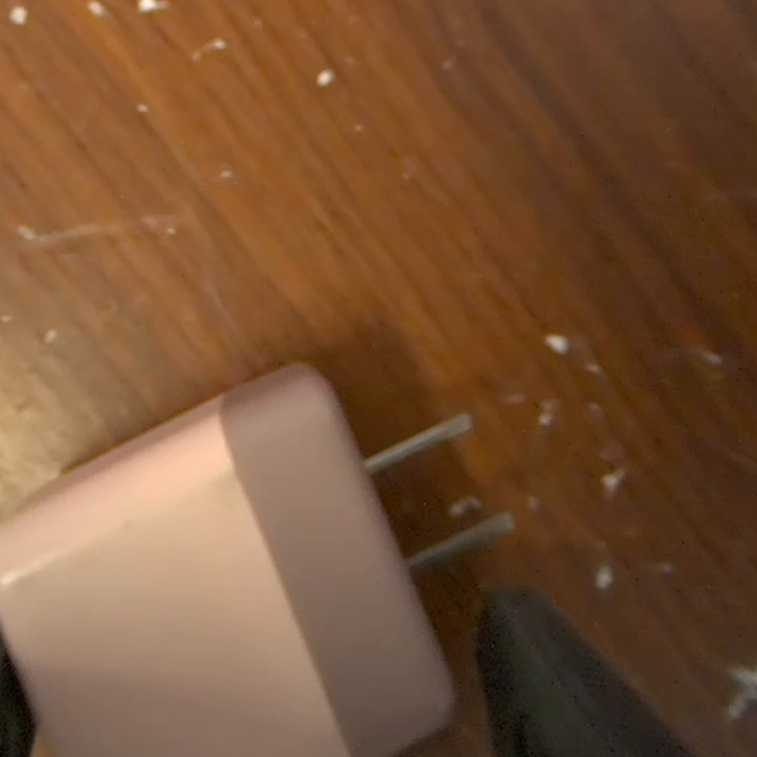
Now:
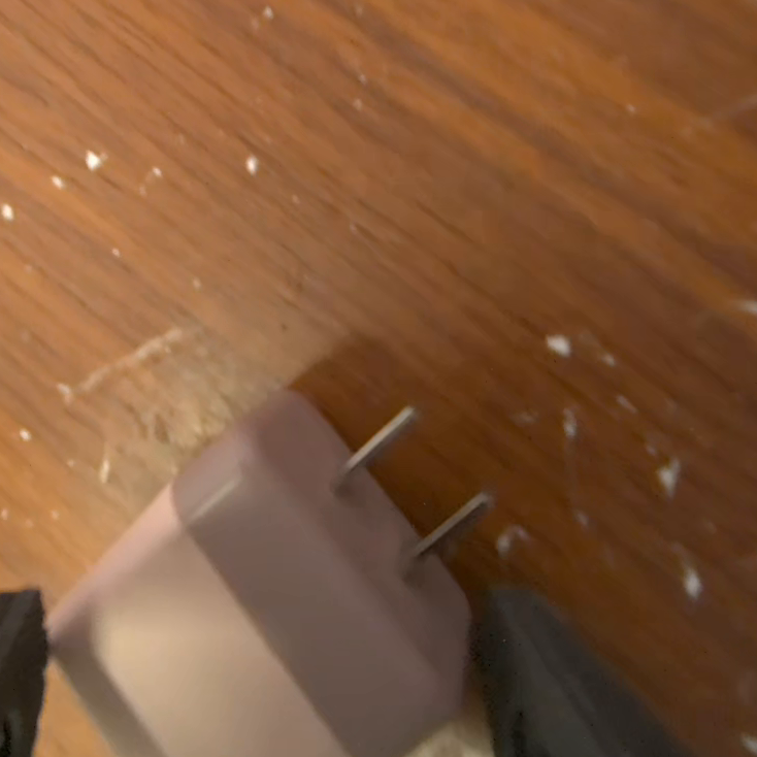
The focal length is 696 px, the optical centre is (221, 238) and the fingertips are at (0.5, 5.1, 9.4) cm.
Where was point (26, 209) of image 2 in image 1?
[44, 21]
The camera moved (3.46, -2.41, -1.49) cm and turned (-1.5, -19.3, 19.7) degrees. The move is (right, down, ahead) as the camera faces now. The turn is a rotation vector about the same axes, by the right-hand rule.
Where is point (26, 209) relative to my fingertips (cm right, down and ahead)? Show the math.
Match in image 1: (44, 21)
Lens distortion: small
With the camera's turn undone = (44, 21) rotated by (1.5, 19.3, -19.7) degrees = (214, 42)
Shift in x = 214 - 26 = 188 px
Pixels from centre = 214 - 221 = -7 px
Depth = (focal length * move right - pixels from centre * move ahead) / shift = (696 * 3.46 - (-7) * (-1.49)) / 188 = (2408.16 - 10.43) / 188 = 2397.73 / 188 = 12.8 cm
Right of the camera = (x - centre x) * depth / focal length = (26 - 221) * 12.8 / 696 = -3.6 cm
Down from the camera = (y - centre y) * depth / focal length = (209 - 238) * 12.8 / 696 = -0.5 cm
Offset = (right, down, depth) - fingertips = (-3.6, -0.5, 12.8) - (0.5, 5.1, 9.4) = (-4.1, -5.6, 3.4) cm
If I closed now, would that point be between the fingertips? no
